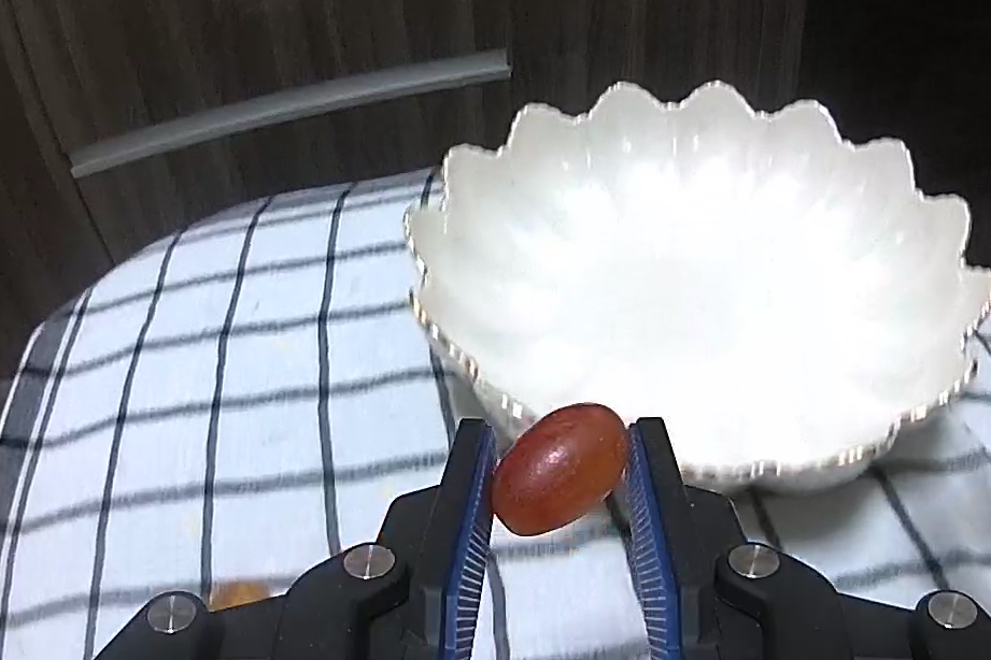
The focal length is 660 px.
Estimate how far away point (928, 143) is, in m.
0.65
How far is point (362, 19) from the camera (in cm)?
69.6
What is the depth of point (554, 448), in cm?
11.4
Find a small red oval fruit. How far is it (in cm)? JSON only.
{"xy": [557, 472], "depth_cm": 11.2}
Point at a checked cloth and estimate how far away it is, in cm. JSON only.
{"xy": [229, 410], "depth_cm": 30.7}
